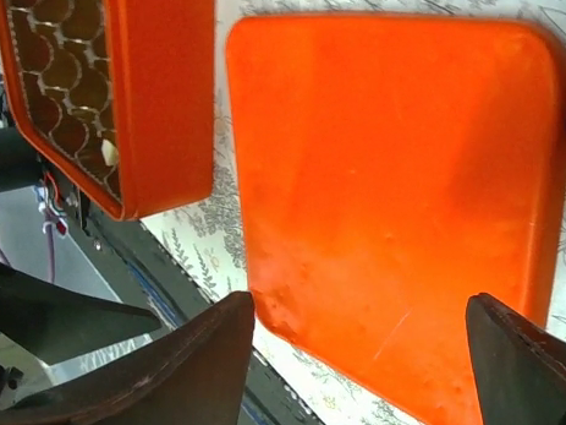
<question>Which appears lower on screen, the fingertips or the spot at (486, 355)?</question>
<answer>The spot at (486, 355) is lower in the photo.</answer>
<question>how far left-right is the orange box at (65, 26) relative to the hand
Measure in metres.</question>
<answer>Looks like 0.186 m to the left.</answer>
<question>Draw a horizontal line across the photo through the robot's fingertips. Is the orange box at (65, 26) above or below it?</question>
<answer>In the photo, the orange box at (65, 26) is above the robot's fingertips.</answer>
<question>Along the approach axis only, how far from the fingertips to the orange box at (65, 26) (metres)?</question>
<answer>0.230 m from the fingertips.</answer>
